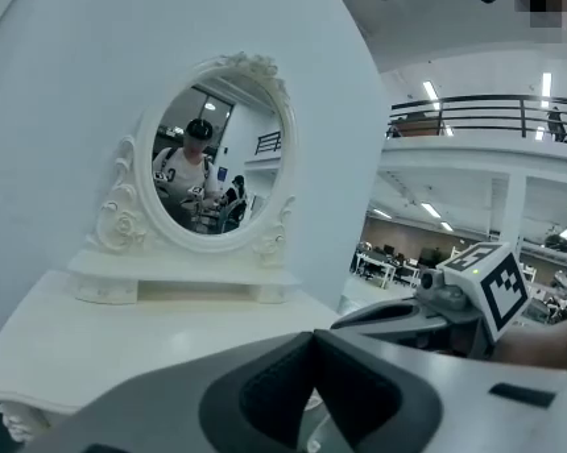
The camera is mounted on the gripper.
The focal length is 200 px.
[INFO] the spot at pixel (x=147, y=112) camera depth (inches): 18.9
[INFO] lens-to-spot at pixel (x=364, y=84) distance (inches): 37.2
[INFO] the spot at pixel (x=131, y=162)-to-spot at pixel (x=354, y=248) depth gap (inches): 27.0
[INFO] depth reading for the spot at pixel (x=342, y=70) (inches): 32.6
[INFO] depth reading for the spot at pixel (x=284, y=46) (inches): 25.2
